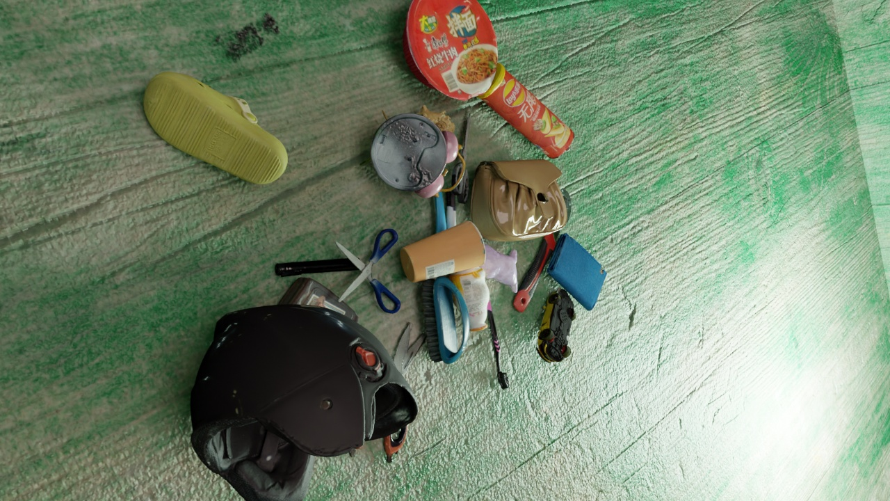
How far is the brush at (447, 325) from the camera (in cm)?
103.6
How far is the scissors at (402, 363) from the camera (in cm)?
100.2
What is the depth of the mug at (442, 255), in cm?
102.7
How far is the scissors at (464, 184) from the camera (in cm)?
109.6
